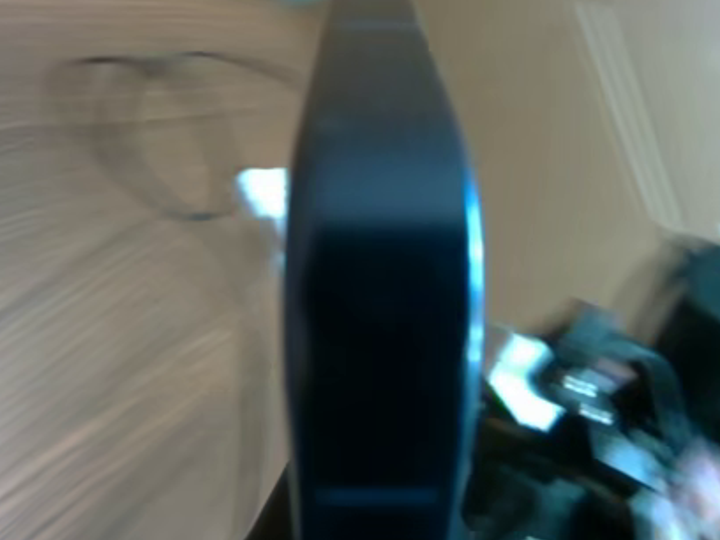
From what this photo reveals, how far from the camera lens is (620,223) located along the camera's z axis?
3.110 feet

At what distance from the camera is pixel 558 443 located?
24.9 cm

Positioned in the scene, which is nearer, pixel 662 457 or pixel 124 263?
pixel 662 457

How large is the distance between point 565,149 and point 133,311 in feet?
2.410

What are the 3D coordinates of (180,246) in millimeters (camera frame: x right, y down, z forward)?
(-176, -24, 567)

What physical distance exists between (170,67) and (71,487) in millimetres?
445

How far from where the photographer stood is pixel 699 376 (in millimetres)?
247

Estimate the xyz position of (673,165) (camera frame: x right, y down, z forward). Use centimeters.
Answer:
(49.9, -16.7, 89.4)

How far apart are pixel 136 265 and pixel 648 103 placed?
788mm

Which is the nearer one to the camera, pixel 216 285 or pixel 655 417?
pixel 655 417

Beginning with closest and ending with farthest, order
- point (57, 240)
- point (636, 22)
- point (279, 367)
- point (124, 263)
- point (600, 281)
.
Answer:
1. point (57, 240)
2. point (124, 263)
3. point (279, 367)
4. point (636, 22)
5. point (600, 281)

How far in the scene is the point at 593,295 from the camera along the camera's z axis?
1000 millimetres

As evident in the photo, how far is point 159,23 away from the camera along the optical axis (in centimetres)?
64.5

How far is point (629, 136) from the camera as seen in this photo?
90.1cm

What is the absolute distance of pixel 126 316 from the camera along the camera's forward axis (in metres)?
0.485

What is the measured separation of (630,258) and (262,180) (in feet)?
2.112

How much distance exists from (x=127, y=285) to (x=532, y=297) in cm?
74.4

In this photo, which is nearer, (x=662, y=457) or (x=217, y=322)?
(x=662, y=457)

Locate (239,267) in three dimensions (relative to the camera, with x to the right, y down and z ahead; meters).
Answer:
(-0.133, -0.003, 0.636)

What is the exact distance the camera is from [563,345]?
240 millimetres

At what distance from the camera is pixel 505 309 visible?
3.497ft

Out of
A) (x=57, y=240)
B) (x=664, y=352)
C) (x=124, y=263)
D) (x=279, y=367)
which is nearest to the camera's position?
(x=664, y=352)
